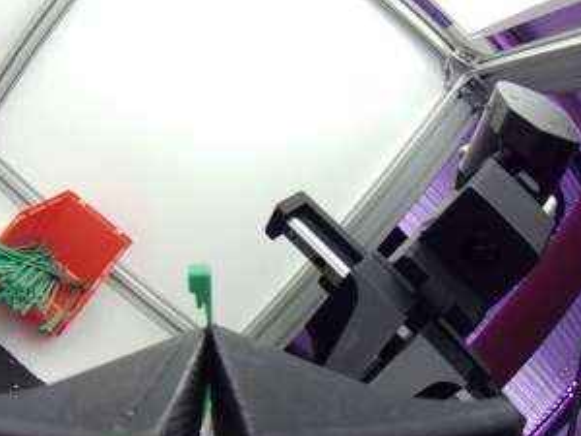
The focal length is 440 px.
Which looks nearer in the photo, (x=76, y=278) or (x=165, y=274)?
(x=76, y=278)

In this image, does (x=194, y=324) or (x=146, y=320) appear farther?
(x=194, y=324)

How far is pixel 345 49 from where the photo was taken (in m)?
0.78

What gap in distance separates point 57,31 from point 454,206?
32.68 inches

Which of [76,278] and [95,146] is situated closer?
[76,278]

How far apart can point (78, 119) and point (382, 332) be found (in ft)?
2.52

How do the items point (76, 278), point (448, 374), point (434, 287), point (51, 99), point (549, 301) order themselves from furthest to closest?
point (549, 301)
point (51, 99)
point (76, 278)
point (434, 287)
point (448, 374)

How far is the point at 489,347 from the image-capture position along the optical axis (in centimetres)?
221.4

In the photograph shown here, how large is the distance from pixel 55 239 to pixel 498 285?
69.1 centimetres

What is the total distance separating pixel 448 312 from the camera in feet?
0.60

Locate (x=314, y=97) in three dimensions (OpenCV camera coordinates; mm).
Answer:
(49, -220, 792)

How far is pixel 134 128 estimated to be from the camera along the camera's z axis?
76.9cm

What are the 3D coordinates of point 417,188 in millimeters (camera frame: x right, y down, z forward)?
(244, -54, 816)

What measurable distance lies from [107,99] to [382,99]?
20.47 inches

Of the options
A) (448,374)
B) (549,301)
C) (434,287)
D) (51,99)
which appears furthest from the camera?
(549,301)

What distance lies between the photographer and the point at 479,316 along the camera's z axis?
0.18 metres

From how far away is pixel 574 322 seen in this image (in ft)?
9.39

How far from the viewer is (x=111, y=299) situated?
0.74 m

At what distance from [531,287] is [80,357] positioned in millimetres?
2399

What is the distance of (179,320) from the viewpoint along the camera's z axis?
0.81 meters

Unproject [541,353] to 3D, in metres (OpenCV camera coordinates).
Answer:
(1.991, 1.013, 2.902)

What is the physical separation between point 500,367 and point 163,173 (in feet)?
7.07

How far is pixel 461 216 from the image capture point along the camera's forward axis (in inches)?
6.74
